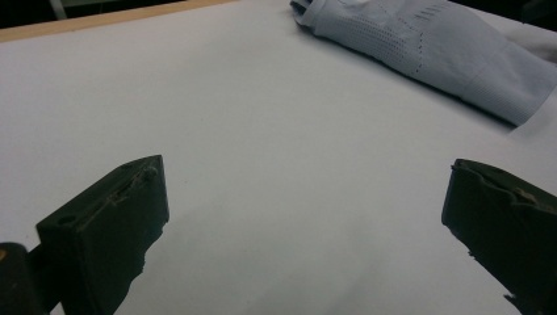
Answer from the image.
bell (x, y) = no bell in this image
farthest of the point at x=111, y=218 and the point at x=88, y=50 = the point at x=88, y=50
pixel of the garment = x=435, y=54
